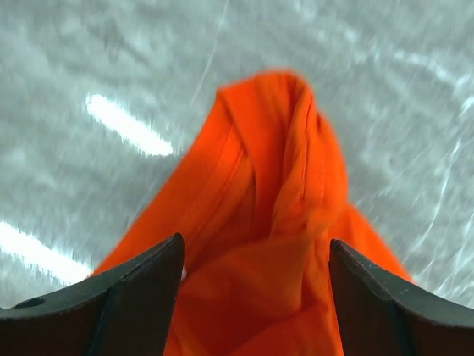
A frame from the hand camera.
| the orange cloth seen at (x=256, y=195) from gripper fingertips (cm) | 4 |
